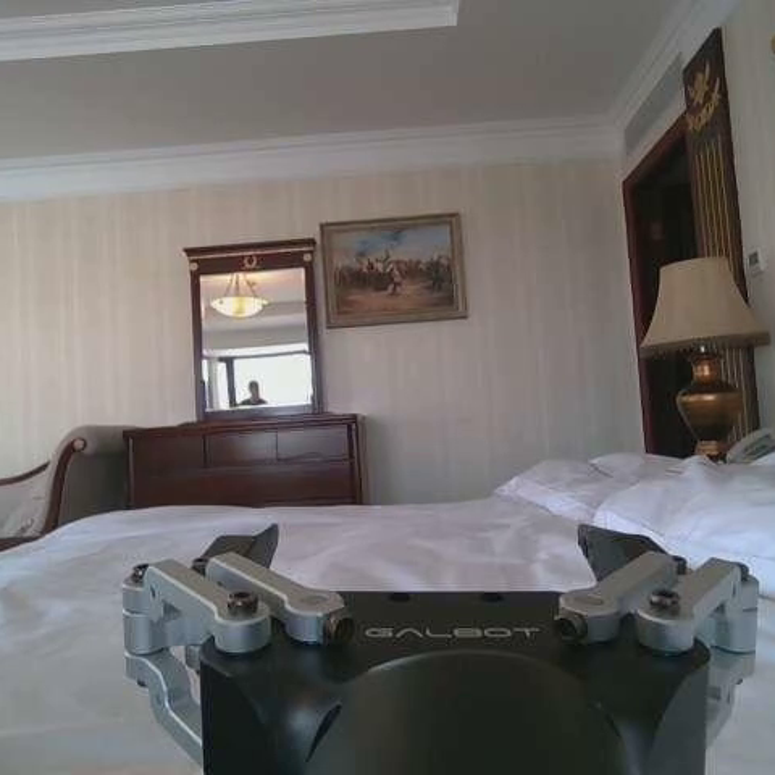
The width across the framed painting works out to 0.77 meters.
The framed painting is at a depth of 3.57 meters.
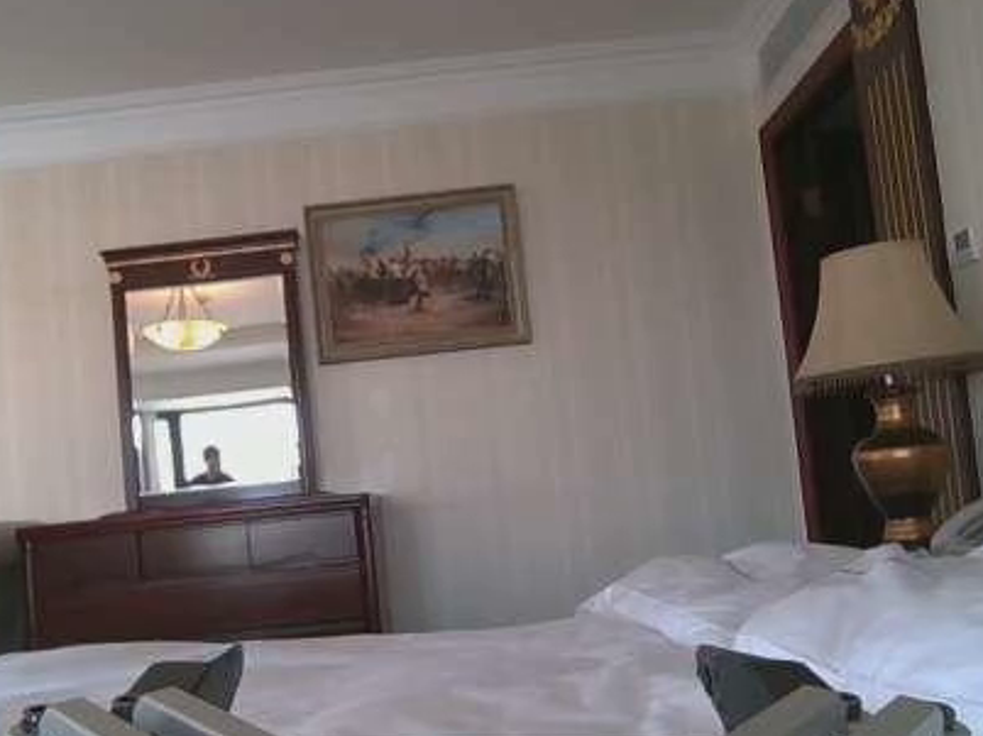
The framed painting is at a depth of 3.58 meters.
